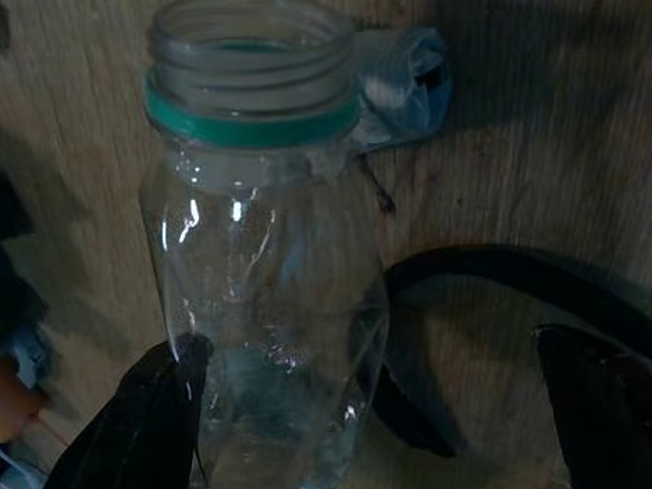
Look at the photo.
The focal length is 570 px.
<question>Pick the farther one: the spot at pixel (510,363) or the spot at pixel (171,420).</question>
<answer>The spot at pixel (510,363).</answer>
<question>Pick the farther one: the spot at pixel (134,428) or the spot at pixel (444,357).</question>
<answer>The spot at pixel (444,357).</answer>
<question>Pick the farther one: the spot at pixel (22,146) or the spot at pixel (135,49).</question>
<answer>The spot at pixel (22,146).</answer>
